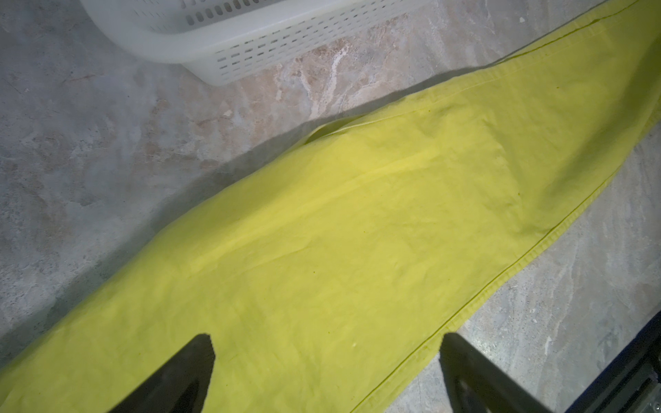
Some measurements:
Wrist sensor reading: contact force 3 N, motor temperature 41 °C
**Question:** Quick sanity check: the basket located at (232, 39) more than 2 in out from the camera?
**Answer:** Yes.

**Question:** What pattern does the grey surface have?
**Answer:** Mottled, stone-like marbling

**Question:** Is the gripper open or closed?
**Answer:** Open

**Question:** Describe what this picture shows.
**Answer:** A yellow cloth is stretched diagonally across a mottled grey surface, with part of a white plastic basket at the top and two dark gripper fingers at the bottom.

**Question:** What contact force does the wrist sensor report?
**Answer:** The wrist sensor reports a contact force of 3 N.

